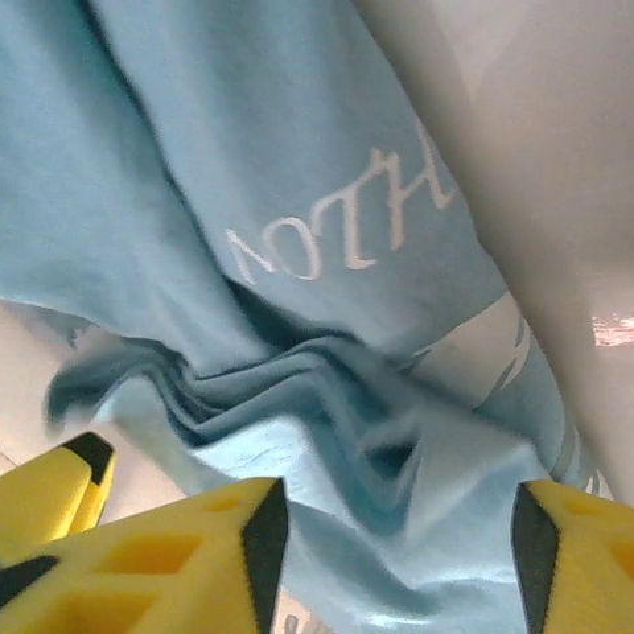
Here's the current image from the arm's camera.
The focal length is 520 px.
gripper-frame in-plane end effector move to the cloth at (151, 124):
Left: 5.3 cm, up: 6.0 cm.
the cloth at (151, 124) depth along approach from the fingertips:
4.7 cm.
